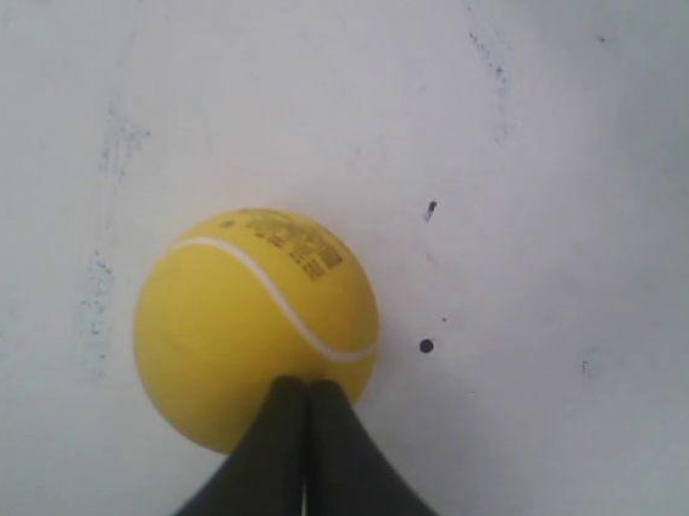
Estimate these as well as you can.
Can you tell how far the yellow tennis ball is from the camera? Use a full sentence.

Relative to the camera, the yellow tennis ball sits at a depth of 0.119 m.

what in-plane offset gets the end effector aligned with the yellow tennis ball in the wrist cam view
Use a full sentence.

Lining the jaws up with the yellow tennis ball requires a translation of 0.009 m to the left and 0.024 m up.

